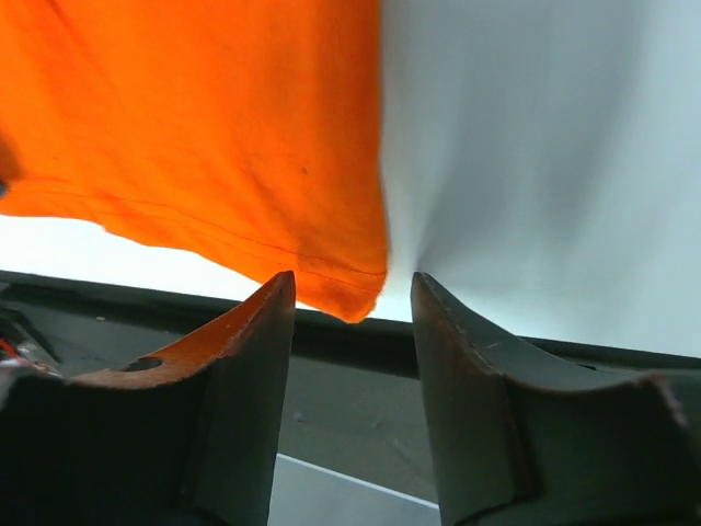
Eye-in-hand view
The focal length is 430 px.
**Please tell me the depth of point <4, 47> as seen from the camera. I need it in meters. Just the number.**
0.180

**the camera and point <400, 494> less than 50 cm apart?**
yes

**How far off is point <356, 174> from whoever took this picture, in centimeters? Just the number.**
14.9

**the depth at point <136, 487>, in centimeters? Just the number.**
5.3

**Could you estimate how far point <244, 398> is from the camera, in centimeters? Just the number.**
9.1

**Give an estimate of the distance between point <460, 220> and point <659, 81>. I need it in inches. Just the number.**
2.6

